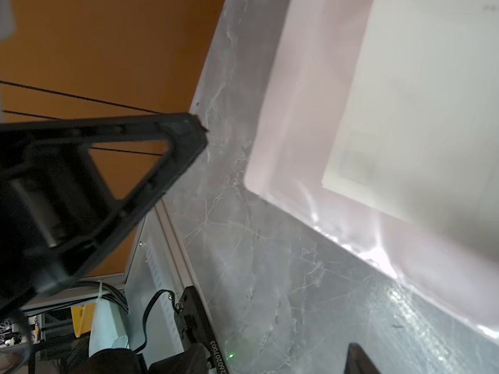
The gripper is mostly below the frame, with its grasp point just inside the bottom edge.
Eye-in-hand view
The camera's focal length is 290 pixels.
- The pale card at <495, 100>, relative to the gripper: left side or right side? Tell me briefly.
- Right for the pale card at <495, 100>.
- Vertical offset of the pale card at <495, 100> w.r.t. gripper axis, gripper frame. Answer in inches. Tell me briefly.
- Target offset 2.7 in up.
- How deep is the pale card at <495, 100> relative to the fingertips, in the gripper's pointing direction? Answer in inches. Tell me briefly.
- 2.0 in or so.
